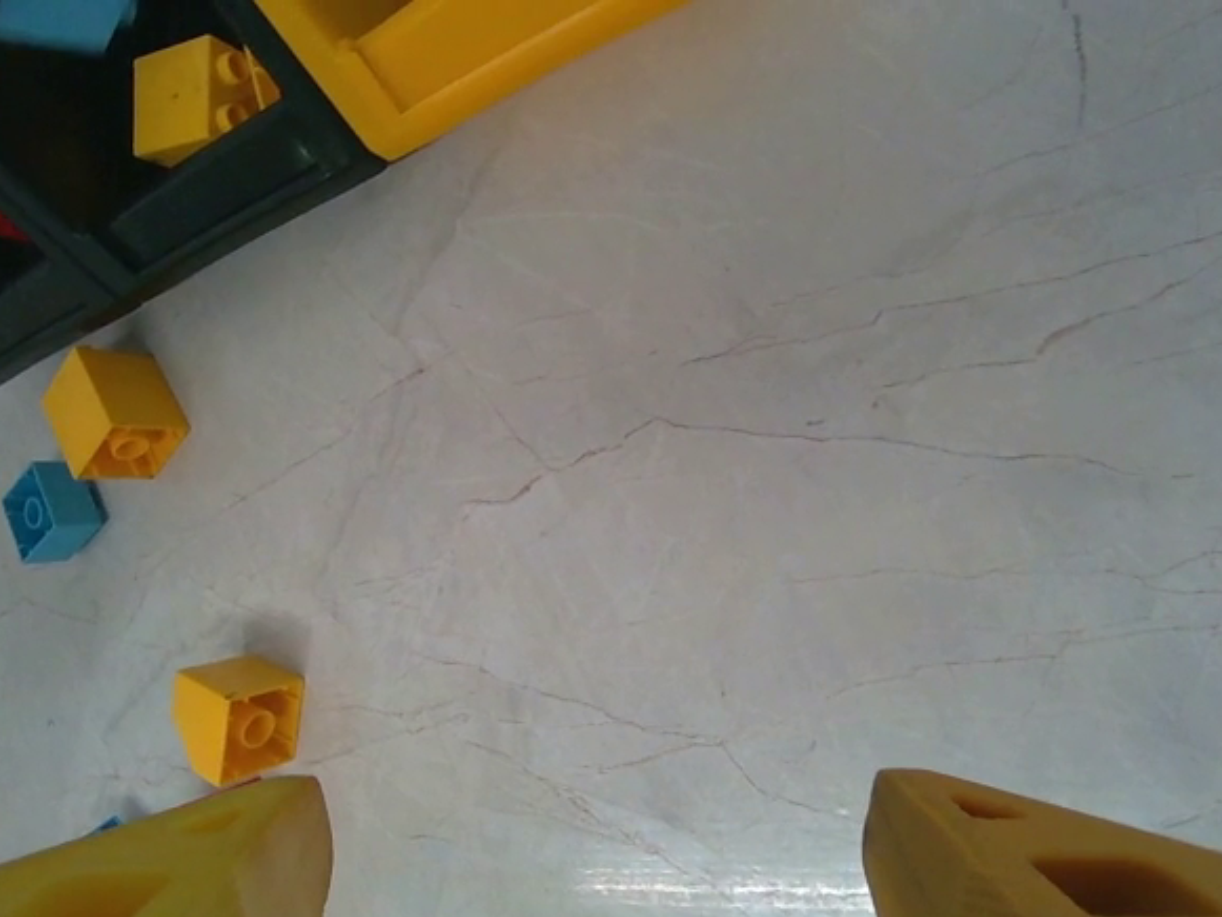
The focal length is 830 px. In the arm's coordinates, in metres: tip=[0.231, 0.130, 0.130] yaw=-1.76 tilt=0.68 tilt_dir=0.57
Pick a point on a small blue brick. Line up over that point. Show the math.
Small blue brick: at (55, 514)
Where the gripper would land: (839, 657)
Gap right in the image ≈ -0.304 m
Gap up in the image ≈ 0.039 m
Image right, in the arm's axes = (cos(yaw), sin(yaw)) = (cos(-1.76), sin(-1.76)) = (-0.188, -0.982)
Image up, in the arm's axes = (-sin(yaw), cos(yaw)) = (0.982, -0.188)
Move = gap right × image right + gap up × image up = -0.304 × (-0.188, -0.982) + 0.039 × (0.982, -0.188) = (0.095, 0.291) m
Target = tip + move = (0.231, 0.130) + (0.095, 0.291) = (0.326, 0.421) m
Distance to move = √(0.095² + 0.291²) = 0.306 m
Lined up already (within 0.02 m)? 0.306 ≥ 0.02, so no
